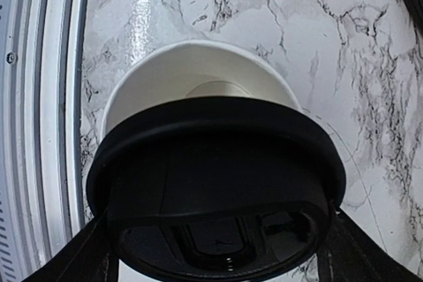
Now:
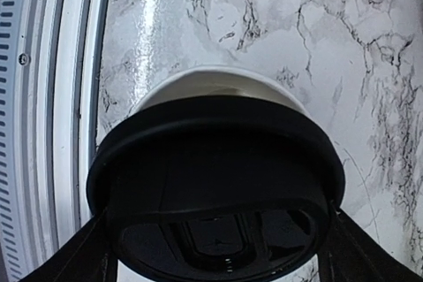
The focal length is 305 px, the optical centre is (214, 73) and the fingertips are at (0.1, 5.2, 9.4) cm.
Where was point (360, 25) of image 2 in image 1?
out of view
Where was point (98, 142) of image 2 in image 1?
[82, 133]
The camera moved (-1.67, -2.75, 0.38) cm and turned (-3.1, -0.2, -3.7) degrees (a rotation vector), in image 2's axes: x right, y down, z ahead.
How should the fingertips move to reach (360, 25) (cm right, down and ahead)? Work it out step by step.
Same point in image 1: out of view, so can't triangulate
Depth by eye ≈ 21.7 cm
Right of the camera ≈ 11.4 cm
Down from the camera ≈ -3.7 cm
Offset = (right, down, depth) - fingertips = (11.4, -3.7, 21.7) - (0.1, 5.2, 9.4) = (11.3, -8.9, 12.3) cm
Would the fingertips close on that exact spot? no
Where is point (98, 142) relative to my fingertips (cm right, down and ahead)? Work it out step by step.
Same point in image 1: (82, 133)
Lens distortion: large, but it has little effect on this depth
With the camera's turn undone = (82, 133) rotated by (3.1, 0.2, 3.7) degrees = (81, 107)
Shift in y = 107 - 142 = -35 px
Pixels from centre = 107 - 73 = 34 px
Depth = (focal length * move down - pixels from centre * move ahead) / shift = (305 * (-2.75) - 34 * 0.38) / (-35) = (-838.75 - 12.92) / (-35) = -851.67 / (-35) = 24.3 cm
Right of the camera ≈ -9.9 cm
Down from the camera ≈ 5.9 cm
Offset = (right, down, depth) - fingertips = (-9.9, 5.9, 24.3) - (0.1, 5.2, 9.4) = (-10.0, 0.7, 14.9) cm
Would the fingertips close on that exact spot? no
